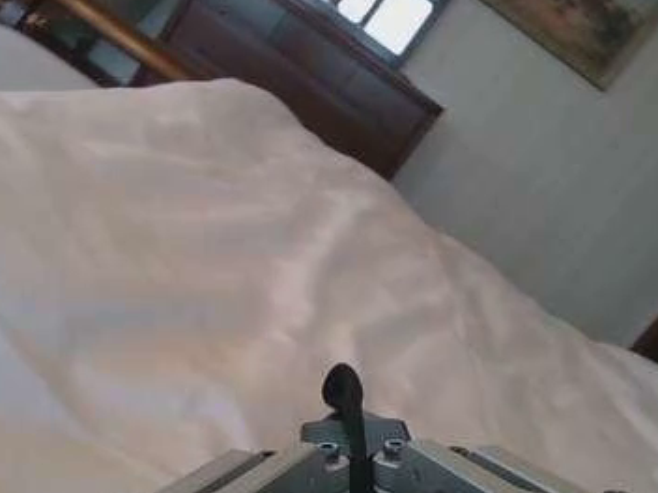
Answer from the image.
please estimate depth for the surface at 430,43
(Unit: metres) Reply in plain English.

3.4 m from the camera.

What's the as-the-crow-flies distance from the surface at 572,239 to the white sheet @ 83,292 in metres? Reply in plain English.

~3.5 m

Find which of the surface at 326,303 and the surface at 572,239 lies farther from the camera. Reply in plain English.

The surface at 572,239, I'd say.

Could you estimate how far the white sheet @ 83,292 is from the camera in metres? Reply in plain English.

0.3 m or so.

Determine whether the surface at 632,329 or the surface at 464,310 is closer to the camera. Reply in plain English.

The surface at 464,310, it seems.

